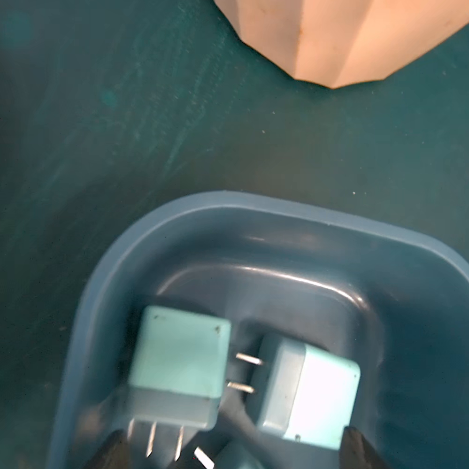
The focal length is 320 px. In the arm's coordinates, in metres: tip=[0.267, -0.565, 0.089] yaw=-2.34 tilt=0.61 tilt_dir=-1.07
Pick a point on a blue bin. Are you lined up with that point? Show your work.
Blue bin: pixel (348, 282)
Where the gripper would land if lowered straight down: (215, 381)
Error right in the image: about 0.075 m
Error up in the image: about 0.039 m
Image right, in the arm's axes = (cos(yaw), sin(yaw)) = (cos(-2.34), sin(-2.34)) = (-0.696, -0.718)
Image up, in the arm's axes = (-sin(yaw), cos(yaw)) = (0.718, -0.696)
Move = error right * image right + error up * image up = 0.075 * (-0.696, -0.718) + 0.039 * (0.718, -0.696) = (-0.024, -0.081) m
New position = tip + move = (0.267, -0.565) + (-0.024, -0.081) = (0.243, -0.646) m
Length of the move = sqrt((-0.024)^2 + (-0.081)^2) = 0.084 m
Lined up (within 0.02 m)? 0.084 >= 0.02, so no
